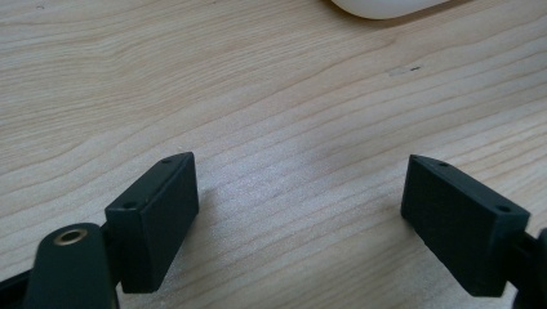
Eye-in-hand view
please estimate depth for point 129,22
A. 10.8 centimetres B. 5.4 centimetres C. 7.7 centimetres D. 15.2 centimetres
D. 15.2 centimetres
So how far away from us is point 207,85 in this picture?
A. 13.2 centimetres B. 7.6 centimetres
A. 13.2 centimetres
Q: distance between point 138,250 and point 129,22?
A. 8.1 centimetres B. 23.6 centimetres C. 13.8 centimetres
C. 13.8 centimetres
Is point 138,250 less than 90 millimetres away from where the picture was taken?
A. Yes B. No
A. Yes
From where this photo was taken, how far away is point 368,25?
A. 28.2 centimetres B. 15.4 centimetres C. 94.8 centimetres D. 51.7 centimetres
B. 15.4 centimetres
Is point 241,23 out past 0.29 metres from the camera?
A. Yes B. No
B. No
